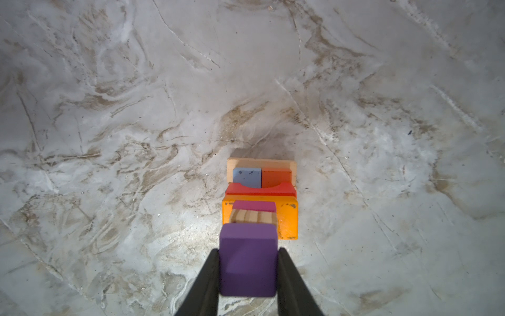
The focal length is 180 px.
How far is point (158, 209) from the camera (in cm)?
22.0
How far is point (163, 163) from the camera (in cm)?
21.4
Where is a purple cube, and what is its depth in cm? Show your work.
Location: (248, 240)
Edges: (220, 259), (276, 260)
Size in the image = sqrt((276 - 220)**2 + (260 - 259)**2) = 56 px
True size ~ 2.8 cm
Depth = focal length * true size / size in the image = 180 * 2.8 / 56 = 9.0 cm
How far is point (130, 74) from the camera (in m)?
0.205
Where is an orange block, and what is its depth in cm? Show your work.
Location: (274, 176)
Edges: (261, 178), (291, 178)
Size in the image = 291 - 261 = 30 px
True size ~ 2.9 cm
Depth = focal length * true size / size in the image = 180 * 2.9 / 30 = 17.4 cm
